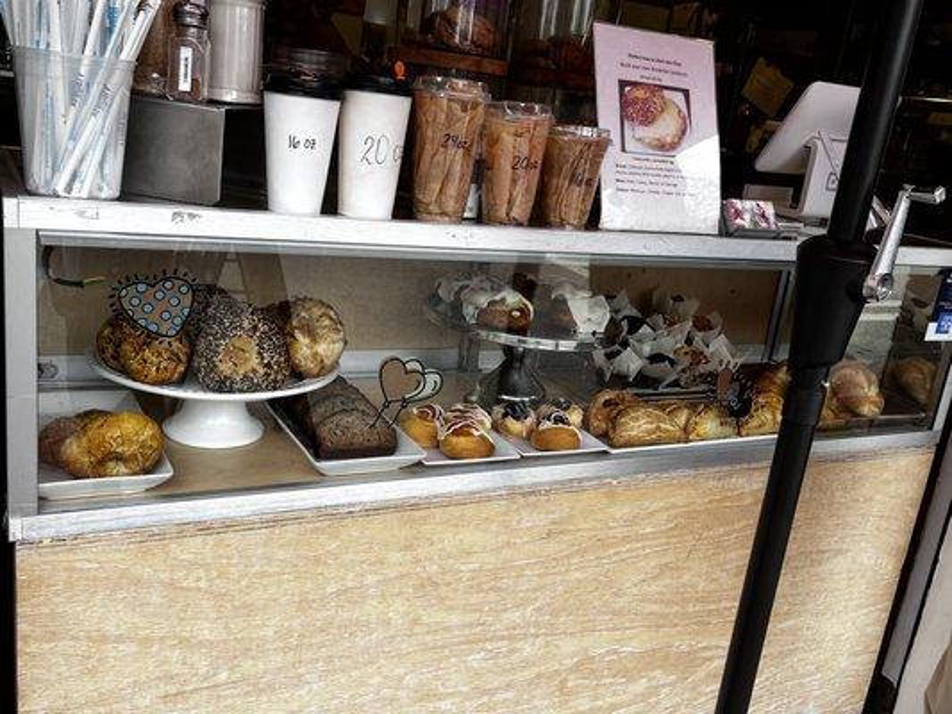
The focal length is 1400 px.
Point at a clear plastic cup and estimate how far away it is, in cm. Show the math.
Position in the image: (72, 122)
Opposite edges: (61, 52), (83, 197)
Size in pixels = sqrt((83 - 61)^2 + (197 - 52)^2) = 147 px
Physical size: about 16.1 cm
Depth = focal length * physical size / size in pixels = 1400 * 16.1 / 147 = 153.3 cm
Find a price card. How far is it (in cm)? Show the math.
Position in the image: (658, 131)
Opposite edges: (645, 31), (670, 231)
Size in pixels = sqrt((670 - 645)^2 + (231 - 31)^2) = 202 px
Physical size: about 28.4 cm
Depth = focal length * physical size / size in pixels = 1400 * 28.4 / 202 = 196.8 cm
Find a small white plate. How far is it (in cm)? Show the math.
Position in the image: (693, 443)
Opposite edges: (609, 452), (776, 436)
Size in pixels = sqrt((776 - 609)^2 + (452 - 436)^2) = 168 px
Physical size: about 26.0 cm
Depth = focal length * physical size / size in pixels = 1400 * 26.0 / 168 = 216.7 cm
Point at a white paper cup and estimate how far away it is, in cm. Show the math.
Position in the image: (370, 152)
Opposite edges: (363, 216), (377, 91)
Size in pixels = sqrt((377 - 363)^2 + (216 - 91)^2) = 126 px
Physical size: about 15.4 cm
Depth = focal length * physical size / size in pixels = 1400 * 15.4 / 126 = 171.1 cm
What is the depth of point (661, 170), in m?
1.96
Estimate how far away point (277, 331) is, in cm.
183.8
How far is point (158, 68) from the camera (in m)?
1.64
